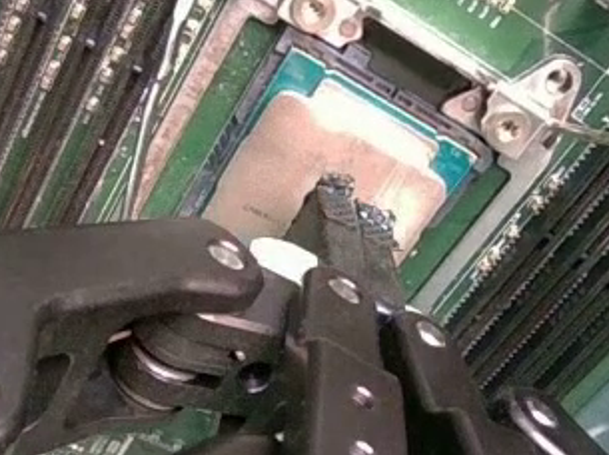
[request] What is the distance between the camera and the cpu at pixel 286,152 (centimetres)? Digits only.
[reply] 16.4
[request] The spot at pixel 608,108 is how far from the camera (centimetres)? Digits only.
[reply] 17.0
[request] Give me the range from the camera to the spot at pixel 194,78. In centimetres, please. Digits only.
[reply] 16.4
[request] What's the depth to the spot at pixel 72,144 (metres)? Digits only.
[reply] 0.168
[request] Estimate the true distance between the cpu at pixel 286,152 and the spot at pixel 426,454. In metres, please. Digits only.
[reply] 0.079
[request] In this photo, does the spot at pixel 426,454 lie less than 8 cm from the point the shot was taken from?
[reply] No
